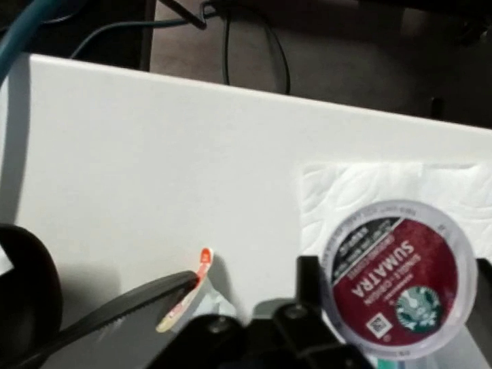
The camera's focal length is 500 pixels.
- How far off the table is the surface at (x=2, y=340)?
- Its height is 2.3 centimetres.
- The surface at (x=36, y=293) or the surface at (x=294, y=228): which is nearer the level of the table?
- It's the surface at (x=294, y=228).
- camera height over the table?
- It's 25.2 centimetres up.
